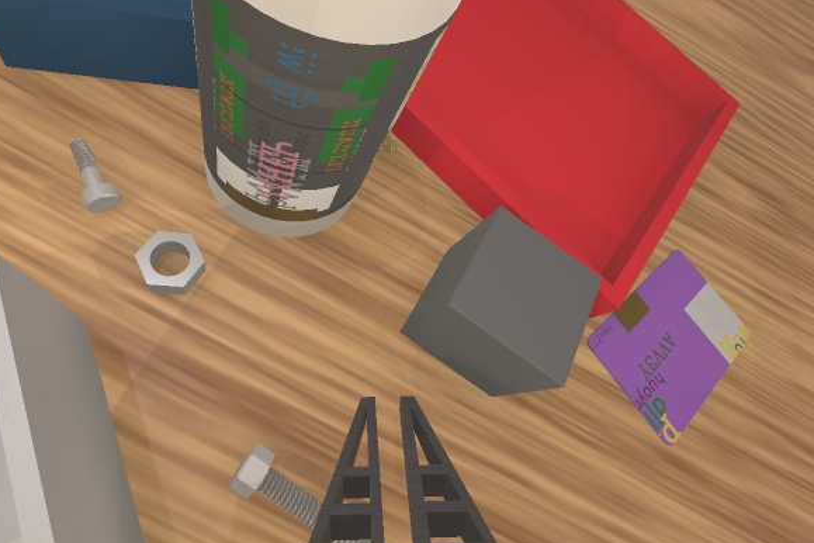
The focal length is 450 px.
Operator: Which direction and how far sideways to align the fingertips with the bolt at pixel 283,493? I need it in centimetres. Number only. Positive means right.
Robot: -3.2
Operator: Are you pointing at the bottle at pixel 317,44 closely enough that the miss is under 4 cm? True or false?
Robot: false
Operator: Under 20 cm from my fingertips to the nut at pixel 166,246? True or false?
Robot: true
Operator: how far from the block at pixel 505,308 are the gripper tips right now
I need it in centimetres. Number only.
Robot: 4.7
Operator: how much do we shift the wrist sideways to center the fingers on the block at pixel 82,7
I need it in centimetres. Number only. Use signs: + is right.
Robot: -10.0
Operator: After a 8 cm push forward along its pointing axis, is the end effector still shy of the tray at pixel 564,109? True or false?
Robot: true
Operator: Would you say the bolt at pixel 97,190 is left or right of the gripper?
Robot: left
